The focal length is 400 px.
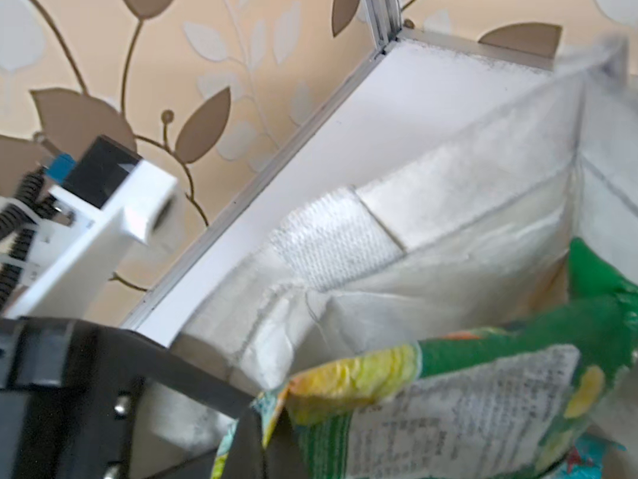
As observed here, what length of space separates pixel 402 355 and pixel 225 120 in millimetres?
479

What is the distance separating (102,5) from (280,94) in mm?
270

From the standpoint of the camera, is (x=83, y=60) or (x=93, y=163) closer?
(x=93, y=163)

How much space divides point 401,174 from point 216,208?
0.51 m

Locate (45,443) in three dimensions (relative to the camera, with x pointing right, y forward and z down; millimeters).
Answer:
(-87, 122, 60)

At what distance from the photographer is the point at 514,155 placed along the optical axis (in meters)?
0.12

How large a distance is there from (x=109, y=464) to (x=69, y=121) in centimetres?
36.7

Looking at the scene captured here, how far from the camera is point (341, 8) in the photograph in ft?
1.89

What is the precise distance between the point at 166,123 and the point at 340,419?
1.459 ft

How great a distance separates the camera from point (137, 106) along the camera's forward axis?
430 millimetres

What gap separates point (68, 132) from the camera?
0.39 metres

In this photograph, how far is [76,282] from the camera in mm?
158

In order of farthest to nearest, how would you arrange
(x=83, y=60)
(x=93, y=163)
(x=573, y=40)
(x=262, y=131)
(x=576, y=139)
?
1. (x=262, y=131)
2. (x=573, y=40)
3. (x=83, y=60)
4. (x=93, y=163)
5. (x=576, y=139)

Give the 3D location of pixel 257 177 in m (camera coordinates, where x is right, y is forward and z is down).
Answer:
(-0.099, 0.615, -0.094)

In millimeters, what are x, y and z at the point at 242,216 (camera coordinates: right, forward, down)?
(-103, 523, -31)

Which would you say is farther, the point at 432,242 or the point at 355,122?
the point at 355,122

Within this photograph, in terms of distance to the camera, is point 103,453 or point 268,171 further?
point 268,171

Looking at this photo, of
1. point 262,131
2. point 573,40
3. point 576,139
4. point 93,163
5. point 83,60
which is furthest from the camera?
point 262,131

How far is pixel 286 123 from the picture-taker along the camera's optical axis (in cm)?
60.9

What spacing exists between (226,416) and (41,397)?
0.240 feet

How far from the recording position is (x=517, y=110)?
0.368 feet

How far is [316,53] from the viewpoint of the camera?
58.4 centimetres

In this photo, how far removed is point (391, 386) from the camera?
0.361 ft
